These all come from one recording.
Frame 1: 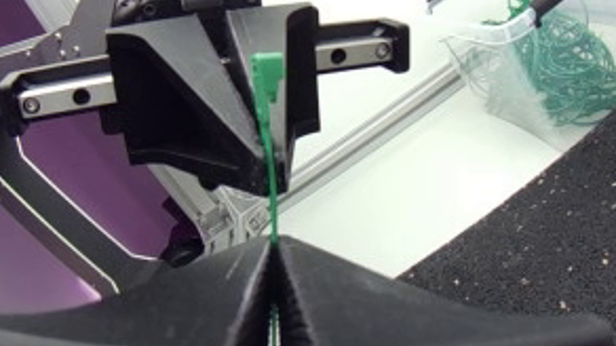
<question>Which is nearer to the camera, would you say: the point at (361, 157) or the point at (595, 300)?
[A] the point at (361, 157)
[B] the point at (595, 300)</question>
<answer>[B]</answer>
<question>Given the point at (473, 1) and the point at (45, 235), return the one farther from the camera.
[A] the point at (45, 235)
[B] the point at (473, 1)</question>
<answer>[B]</answer>
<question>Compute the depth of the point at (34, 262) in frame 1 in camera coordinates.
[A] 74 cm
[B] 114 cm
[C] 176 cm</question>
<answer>[C]</answer>
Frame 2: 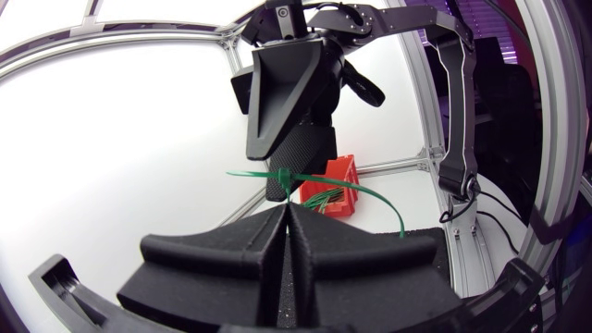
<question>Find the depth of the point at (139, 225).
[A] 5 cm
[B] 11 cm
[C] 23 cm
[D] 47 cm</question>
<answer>[D]</answer>
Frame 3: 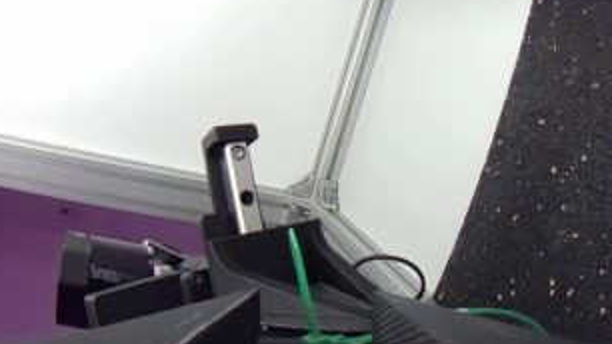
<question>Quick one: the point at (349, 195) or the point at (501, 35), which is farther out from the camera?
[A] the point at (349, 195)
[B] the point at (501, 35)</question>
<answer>[A]</answer>
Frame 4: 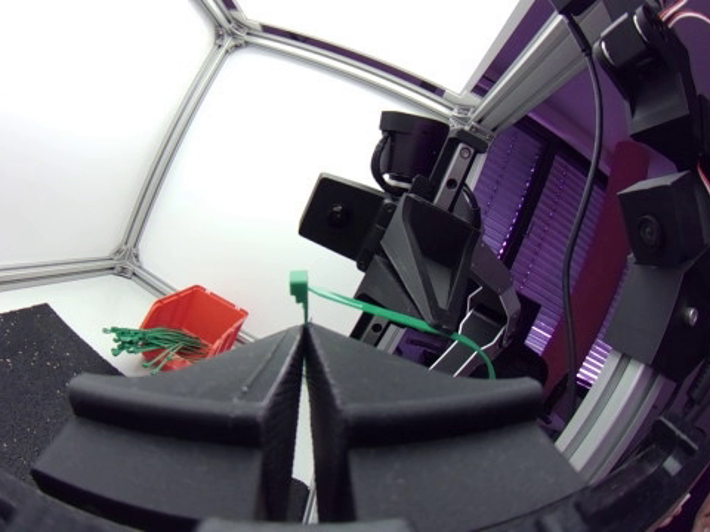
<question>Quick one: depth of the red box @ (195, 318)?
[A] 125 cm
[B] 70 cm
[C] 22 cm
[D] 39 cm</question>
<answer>[B]</answer>
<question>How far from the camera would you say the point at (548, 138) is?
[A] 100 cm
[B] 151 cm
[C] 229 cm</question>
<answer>[C]</answer>
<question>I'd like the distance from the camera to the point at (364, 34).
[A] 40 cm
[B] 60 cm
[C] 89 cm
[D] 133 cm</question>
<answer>[B]</answer>
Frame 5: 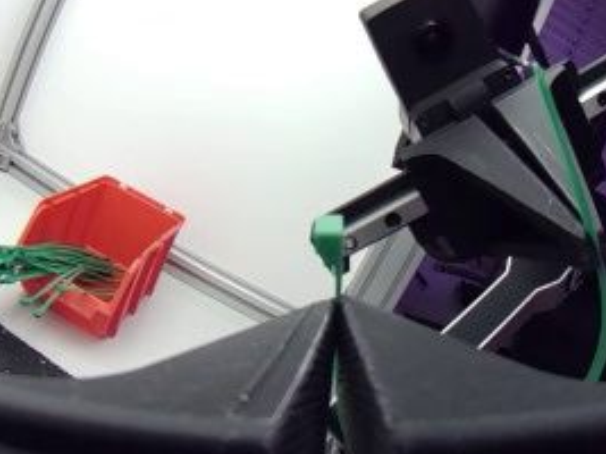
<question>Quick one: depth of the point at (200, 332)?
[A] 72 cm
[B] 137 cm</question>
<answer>[A]</answer>
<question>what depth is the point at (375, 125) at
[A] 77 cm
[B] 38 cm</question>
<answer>[A]</answer>
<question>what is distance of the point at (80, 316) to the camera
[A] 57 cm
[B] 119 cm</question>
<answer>[A]</answer>
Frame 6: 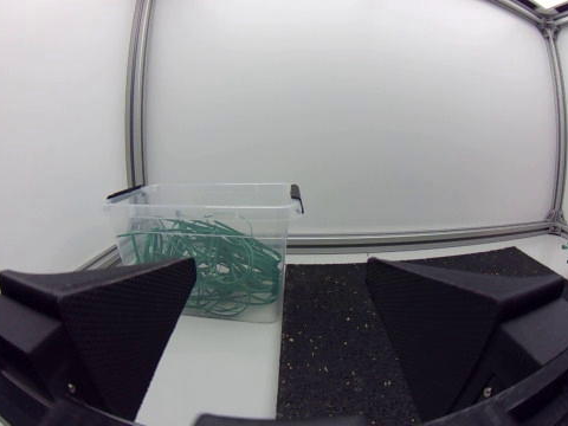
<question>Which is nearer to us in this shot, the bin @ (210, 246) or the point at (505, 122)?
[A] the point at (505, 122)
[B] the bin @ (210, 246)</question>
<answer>[B]</answer>
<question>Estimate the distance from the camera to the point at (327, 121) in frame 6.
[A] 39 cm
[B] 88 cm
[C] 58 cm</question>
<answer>[C]</answer>
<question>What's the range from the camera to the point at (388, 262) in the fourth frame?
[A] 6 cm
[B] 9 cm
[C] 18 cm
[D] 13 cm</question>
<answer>[C]</answer>
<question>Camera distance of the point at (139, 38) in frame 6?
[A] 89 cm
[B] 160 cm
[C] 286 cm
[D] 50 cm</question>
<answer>[D]</answer>
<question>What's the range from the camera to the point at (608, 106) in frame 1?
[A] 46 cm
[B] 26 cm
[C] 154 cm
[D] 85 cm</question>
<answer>[A]</answer>
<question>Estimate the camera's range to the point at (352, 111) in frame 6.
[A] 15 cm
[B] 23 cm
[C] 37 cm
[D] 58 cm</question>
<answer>[D]</answer>
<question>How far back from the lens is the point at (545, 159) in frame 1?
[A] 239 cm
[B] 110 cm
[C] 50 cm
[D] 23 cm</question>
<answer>[C]</answer>
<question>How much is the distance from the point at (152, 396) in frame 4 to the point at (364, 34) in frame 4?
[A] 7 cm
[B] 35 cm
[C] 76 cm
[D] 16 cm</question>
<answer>[C]</answer>
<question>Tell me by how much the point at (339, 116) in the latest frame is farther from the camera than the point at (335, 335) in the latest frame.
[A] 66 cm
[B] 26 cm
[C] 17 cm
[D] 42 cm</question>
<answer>[B]</answer>
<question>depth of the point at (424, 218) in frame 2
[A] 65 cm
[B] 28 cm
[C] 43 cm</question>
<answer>[C]</answer>
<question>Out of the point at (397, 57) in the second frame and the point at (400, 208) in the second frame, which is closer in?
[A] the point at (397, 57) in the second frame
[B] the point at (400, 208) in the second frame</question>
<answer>[B]</answer>
